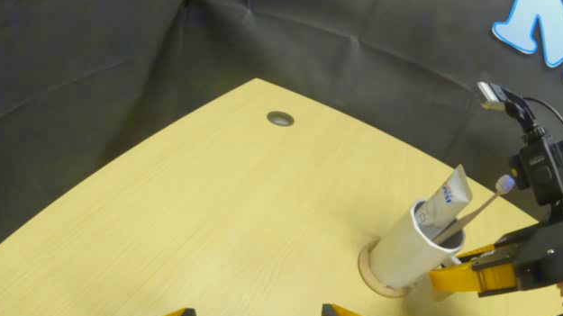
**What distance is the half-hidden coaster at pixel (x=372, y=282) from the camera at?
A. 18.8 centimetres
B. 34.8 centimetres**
B

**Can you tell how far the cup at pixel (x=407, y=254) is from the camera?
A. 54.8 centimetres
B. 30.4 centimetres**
B

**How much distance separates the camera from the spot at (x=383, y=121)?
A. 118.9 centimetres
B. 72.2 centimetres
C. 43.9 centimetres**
B

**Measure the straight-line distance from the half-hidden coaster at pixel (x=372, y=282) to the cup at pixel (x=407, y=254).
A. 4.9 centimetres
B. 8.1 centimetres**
B

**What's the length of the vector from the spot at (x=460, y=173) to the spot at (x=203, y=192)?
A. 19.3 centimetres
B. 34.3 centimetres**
B

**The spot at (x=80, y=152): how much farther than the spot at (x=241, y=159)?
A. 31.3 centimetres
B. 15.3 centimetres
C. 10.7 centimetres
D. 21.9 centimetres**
D

